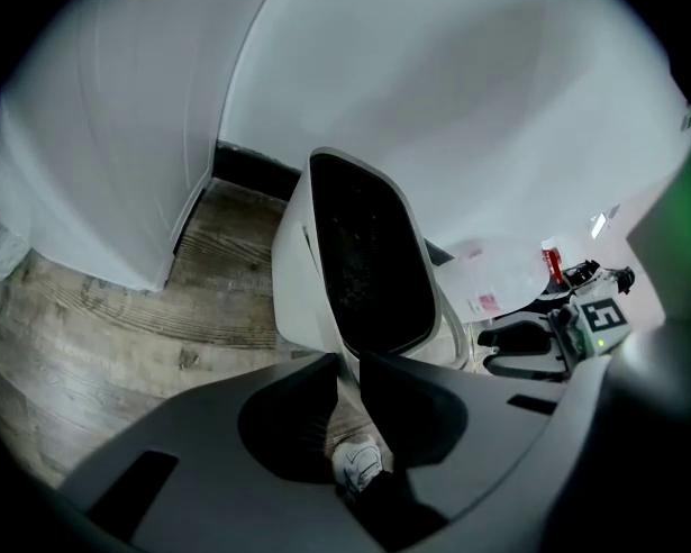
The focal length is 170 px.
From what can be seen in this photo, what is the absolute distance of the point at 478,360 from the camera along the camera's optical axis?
0.854m

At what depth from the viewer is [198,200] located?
27.1cm

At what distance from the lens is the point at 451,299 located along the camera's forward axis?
61.1cm

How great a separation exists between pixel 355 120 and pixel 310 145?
3.91 inches

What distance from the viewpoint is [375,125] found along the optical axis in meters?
0.244

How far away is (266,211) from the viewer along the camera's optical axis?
1.189ft

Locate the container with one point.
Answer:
[302,282]

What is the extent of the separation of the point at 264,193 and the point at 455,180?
476 mm

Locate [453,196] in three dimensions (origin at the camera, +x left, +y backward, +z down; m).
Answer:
(-0.297, -0.394, -0.220)

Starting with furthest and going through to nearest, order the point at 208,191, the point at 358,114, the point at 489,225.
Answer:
the point at 489,225 → the point at 208,191 → the point at 358,114

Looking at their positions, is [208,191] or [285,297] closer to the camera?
[285,297]

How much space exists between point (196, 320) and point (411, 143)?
0.518 meters

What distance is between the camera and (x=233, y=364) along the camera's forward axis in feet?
0.810

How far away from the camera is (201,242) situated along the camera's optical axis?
0.265 meters

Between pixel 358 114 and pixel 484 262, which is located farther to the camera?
pixel 484 262

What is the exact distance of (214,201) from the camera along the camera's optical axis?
0.964 feet

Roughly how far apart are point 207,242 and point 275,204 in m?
0.185

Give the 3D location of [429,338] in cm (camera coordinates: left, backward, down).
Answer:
(-11.4, -21.1, 8.6)
